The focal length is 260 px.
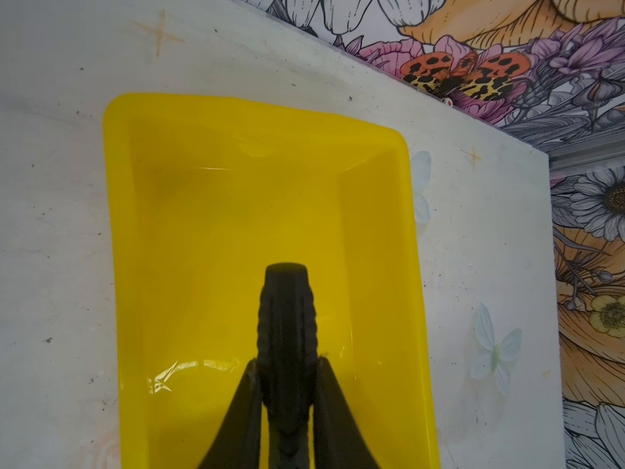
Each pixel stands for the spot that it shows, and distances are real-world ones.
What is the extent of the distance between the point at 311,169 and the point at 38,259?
18.8cm

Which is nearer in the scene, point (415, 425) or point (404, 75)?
point (415, 425)

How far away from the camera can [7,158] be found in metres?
0.14

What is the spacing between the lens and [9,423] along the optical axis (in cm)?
13.2

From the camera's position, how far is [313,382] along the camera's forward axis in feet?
0.26

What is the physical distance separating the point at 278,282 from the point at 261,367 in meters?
0.03

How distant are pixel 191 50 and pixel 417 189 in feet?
0.84

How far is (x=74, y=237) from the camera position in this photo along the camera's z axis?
15.0 cm

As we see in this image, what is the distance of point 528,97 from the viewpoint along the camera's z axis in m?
0.37

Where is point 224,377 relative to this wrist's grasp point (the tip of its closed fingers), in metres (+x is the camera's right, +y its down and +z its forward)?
(-0.055, 0.048, 0.093)

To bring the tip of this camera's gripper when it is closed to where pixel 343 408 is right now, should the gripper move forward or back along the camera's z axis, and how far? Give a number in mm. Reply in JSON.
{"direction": "back", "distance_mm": 28}

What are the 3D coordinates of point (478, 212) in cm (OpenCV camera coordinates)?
(21.5, -2.8, 36.5)

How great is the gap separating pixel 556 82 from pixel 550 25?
0.332ft

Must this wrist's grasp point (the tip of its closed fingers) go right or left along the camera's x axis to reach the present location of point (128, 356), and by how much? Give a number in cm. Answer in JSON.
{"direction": "left", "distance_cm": 6.8}

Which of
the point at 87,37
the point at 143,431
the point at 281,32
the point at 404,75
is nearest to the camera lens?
the point at 143,431

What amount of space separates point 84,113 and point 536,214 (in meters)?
0.56

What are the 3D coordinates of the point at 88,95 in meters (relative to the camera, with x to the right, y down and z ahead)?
(-0.148, -0.086, 0.158)

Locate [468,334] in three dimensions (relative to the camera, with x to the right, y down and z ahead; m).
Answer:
(0.183, 0.110, 0.334)

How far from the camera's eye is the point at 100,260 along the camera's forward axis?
0.16 meters

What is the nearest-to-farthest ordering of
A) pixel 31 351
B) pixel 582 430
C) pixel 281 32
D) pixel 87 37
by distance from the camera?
pixel 31 351, pixel 87 37, pixel 281 32, pixel 582 430

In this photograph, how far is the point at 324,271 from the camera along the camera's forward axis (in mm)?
232

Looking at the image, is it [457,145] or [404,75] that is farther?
[457,145]

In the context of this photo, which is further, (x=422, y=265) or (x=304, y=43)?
(x=422, y=265)

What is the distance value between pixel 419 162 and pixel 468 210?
3.85 inches

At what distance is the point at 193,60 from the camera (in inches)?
7.60

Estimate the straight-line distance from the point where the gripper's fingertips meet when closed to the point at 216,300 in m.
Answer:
0.11

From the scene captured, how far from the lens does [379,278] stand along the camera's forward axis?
0.675ft
